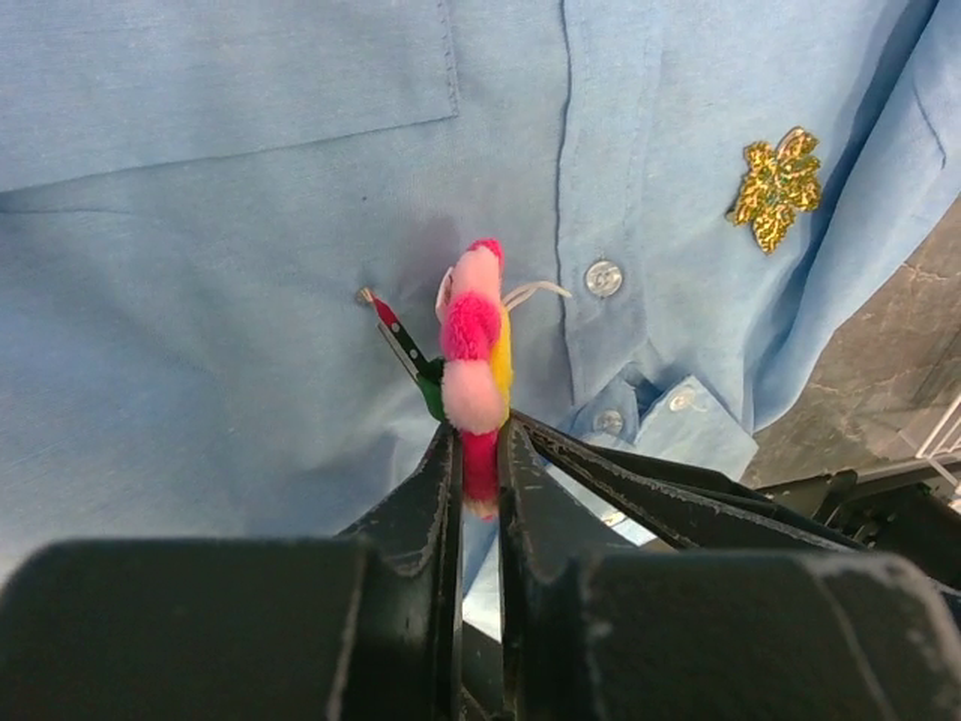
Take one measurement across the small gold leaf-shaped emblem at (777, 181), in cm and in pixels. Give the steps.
Physical size ≈ 4.2 cm
Endpoints: (735, 224), (818, 141)
Size in pixels = √((818 - 735)² + (224 - 141)²) = 117 px
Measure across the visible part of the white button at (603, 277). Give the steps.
Physical size ≈ 1.2 cm
Endpoints: (590, 291), (615, 266)
Size in pixels = √((615 - 590)² + (291 - 266)²) = 35 px
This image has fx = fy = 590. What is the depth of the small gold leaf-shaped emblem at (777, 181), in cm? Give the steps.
Depth = focal length · physical size / size in pixels = 590 · 4.2 / 117 = 21.2 cm
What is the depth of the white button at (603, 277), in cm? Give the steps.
Depth = focal length · physical size / size in pixels = 590 · 1.2 / 35 = 20.2 cm
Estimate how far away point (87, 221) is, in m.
0.119
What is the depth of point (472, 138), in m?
0.148
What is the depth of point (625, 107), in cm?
16.3
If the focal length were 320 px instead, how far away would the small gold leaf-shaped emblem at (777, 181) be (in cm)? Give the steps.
Depth = focal length · physical size / size in pixels = 320 · 4.2 / 117 = 11.5 cm
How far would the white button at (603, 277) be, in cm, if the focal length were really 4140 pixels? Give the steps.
Depth = focal length · physical size / size in pixels = 4140 · 1.2 / 35 = 141.9 cm
